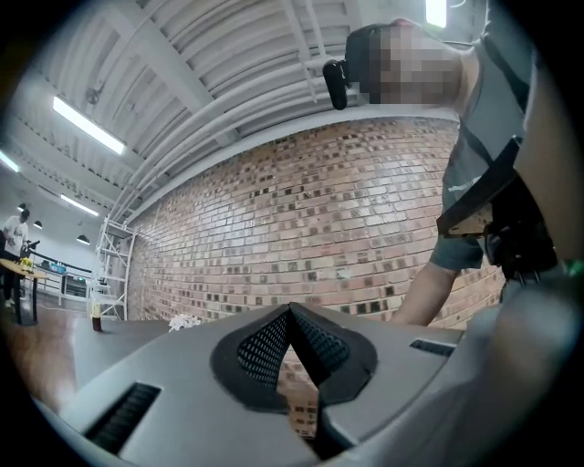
Need depth of point (215, 265) from the camera. Give it in centimeters. Leave out the unit.
Answer:
89
Which is the closer of the two, point (172, 226) or point (228, 232)?
Answer:
point (228, 232)
Give the 3D distance separating point (350, 156) and point (228, 232). Give it in centimeters. Leave out the unit.
Answer:
103
